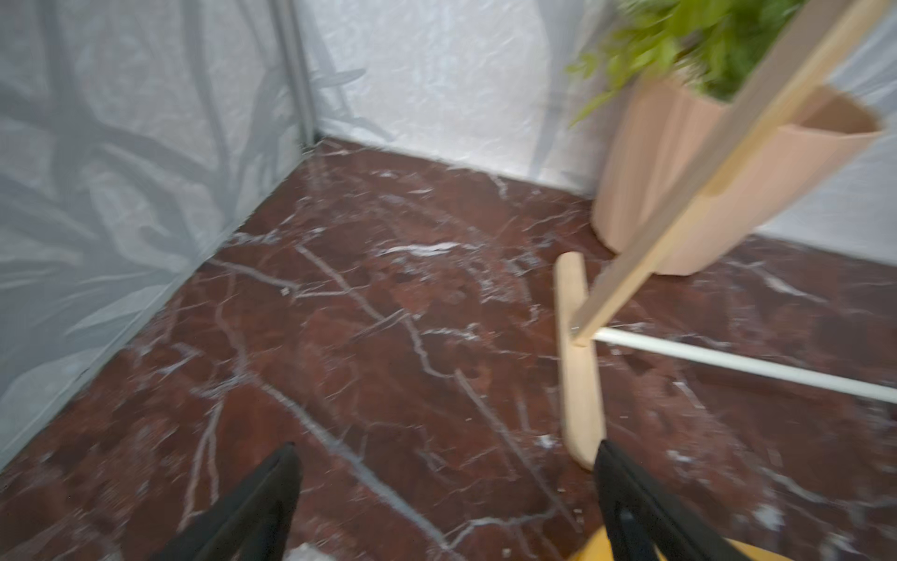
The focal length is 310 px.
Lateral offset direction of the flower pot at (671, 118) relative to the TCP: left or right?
Right.
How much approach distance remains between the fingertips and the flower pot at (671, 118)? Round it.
About 25 centimeters.
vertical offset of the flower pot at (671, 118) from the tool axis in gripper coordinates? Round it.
Up 8 centimeters.
